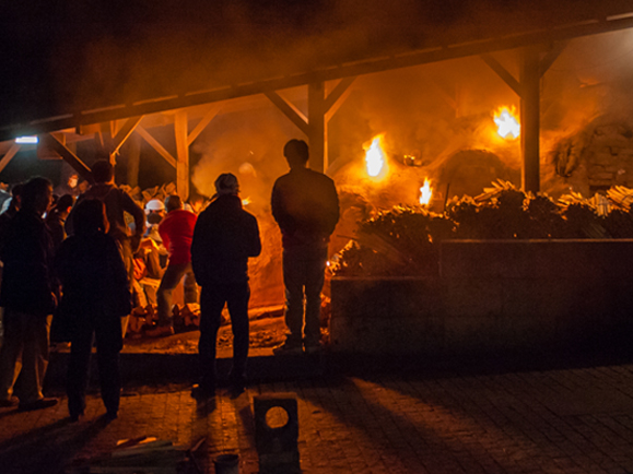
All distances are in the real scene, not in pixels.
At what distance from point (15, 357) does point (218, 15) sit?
407 centimetres

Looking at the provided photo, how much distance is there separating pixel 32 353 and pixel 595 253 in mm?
5218

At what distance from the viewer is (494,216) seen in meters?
7.28

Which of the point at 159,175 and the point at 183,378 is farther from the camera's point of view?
the point at 159,175

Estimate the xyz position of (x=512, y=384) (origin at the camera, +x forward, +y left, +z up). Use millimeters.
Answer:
(5993, -1625, -1239)

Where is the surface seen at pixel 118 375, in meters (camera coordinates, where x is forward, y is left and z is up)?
(5.29, 1.53, -1.07)

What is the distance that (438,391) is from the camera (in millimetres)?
5883

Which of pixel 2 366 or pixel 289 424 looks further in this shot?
pixel 2 366

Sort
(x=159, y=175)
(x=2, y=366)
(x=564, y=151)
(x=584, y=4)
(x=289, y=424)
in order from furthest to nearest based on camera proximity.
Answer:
(x=159, y=175) > (x=564, y=151) > (x=584, y=4) > (x=2, y=366) > (x=289, y=424)

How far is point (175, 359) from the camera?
6685 mm

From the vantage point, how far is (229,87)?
7.42 meters

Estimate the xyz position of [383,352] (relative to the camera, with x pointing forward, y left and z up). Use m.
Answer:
(6.77, -0.63, -1.11)

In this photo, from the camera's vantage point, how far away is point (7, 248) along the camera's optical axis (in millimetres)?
5405

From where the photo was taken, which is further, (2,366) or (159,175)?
(159,175)

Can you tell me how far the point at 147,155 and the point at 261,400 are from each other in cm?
1619

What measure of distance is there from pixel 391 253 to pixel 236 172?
459 inches

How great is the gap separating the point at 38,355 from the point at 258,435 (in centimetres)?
251

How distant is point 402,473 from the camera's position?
4.17 metres

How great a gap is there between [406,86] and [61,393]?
13137 millimetres

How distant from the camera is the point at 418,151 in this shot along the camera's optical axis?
16478 millimetres

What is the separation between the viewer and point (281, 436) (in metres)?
4.08

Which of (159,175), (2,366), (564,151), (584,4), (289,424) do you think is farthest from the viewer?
(159,175)

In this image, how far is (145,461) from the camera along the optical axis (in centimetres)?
388
